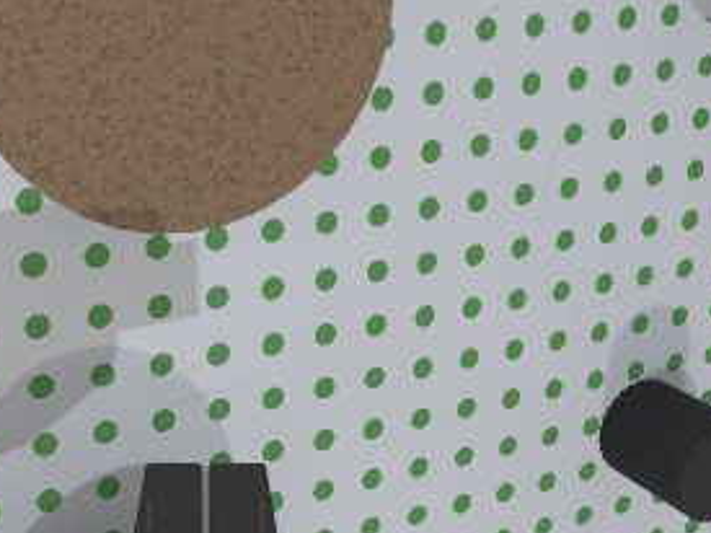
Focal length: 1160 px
<question>Along the optical axis, what's the offset from the spot at pixel (283, 216) to the spot at pixel (694, 438)? Give it in centimeters.</question>
<answer>4.7</answer>
<question>How far away from the viewer does the cap at pixel (681, 448) sit? Give it in centimeters.</question>
<answer>31.1</answer>
<question>Determine whether the spot at pixel (345, 516) is located at a distance greater than 57 centimetres from the camera.</question>
<answer>No</answer>
<question>Can you estimate how far the spot at pixel (345, 516) is from the cap at pixel (681, 448)? Give it in centimeters.</question>
<answer>8.8</answer>
<question>I'd like the distance from the camera to the spot at pixel (365, 490). Give it in centimeters.</question>
<answer>30.0</answer>
<question>Along the viewing direction, how far away is the spot at pixel (606, 472)? Give it in centimeters.</question>
<answer>34.1</answer>
<question>The spot at pixel (694, 438) and the spot at pixel (365, 490): distance? Give it in centimeters.</question>
<answer>8.5</answer>
